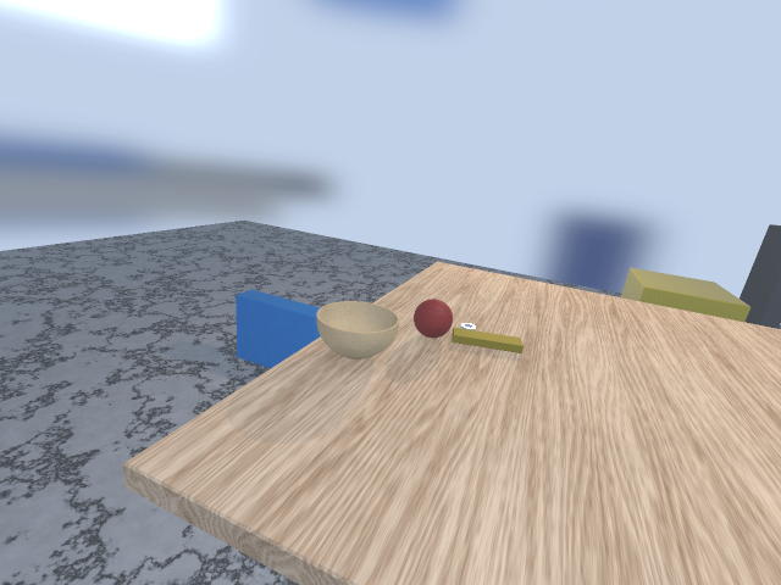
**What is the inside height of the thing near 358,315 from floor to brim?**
~0.056 metres.

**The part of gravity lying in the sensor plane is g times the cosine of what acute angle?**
~18°.

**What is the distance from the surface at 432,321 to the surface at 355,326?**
~0.125 metres.

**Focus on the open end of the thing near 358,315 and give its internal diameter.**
~0.115 metres.

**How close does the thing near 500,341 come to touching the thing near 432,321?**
~0.009 metres.

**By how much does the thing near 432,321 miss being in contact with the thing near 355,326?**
~0.057 metres.

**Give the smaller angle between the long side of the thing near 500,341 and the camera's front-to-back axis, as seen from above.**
~83°.

